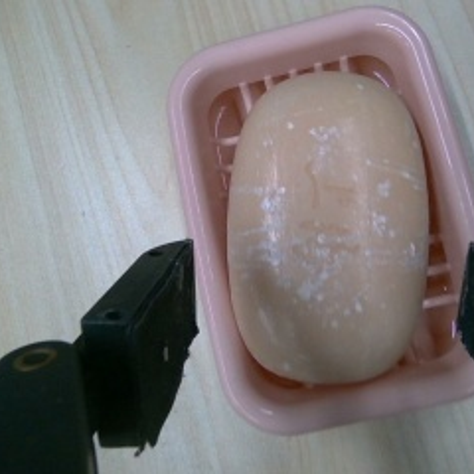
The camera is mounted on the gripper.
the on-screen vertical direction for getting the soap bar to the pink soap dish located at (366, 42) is up
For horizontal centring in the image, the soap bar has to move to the left.
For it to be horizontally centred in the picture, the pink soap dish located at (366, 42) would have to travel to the left.
